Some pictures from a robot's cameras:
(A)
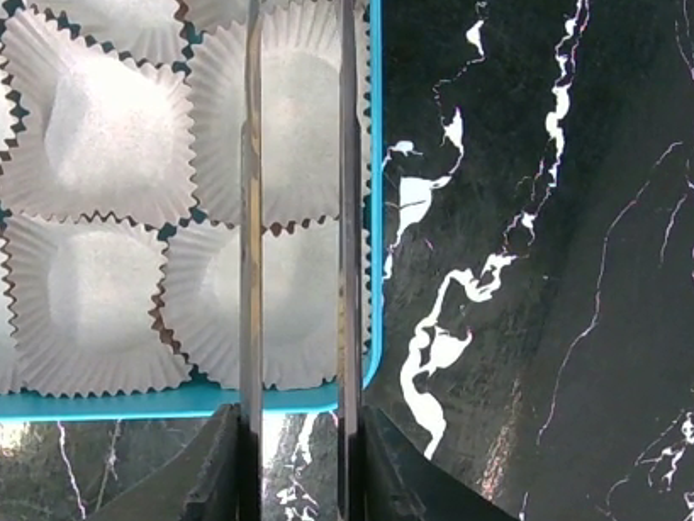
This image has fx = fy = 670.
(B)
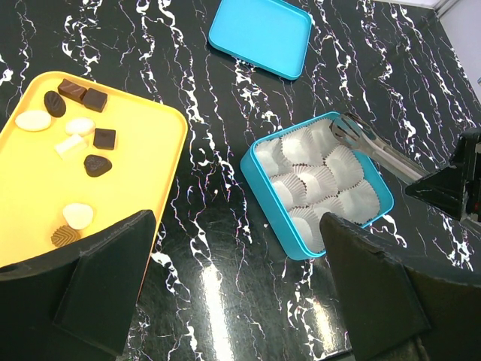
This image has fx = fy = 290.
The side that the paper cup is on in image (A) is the left.
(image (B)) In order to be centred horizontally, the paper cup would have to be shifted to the left.
